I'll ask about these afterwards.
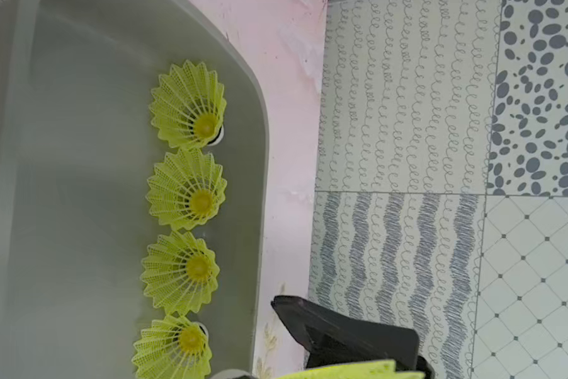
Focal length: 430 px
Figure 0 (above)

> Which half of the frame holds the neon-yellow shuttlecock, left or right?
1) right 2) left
2
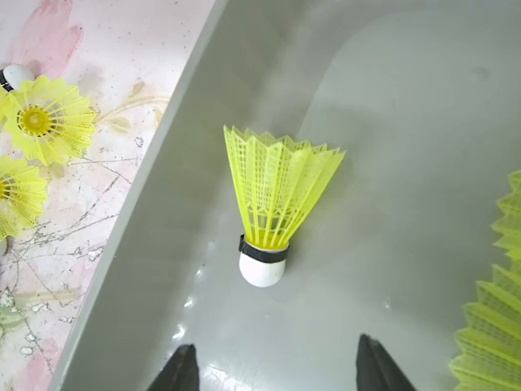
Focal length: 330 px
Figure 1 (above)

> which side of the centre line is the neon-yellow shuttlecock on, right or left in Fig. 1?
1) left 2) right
1
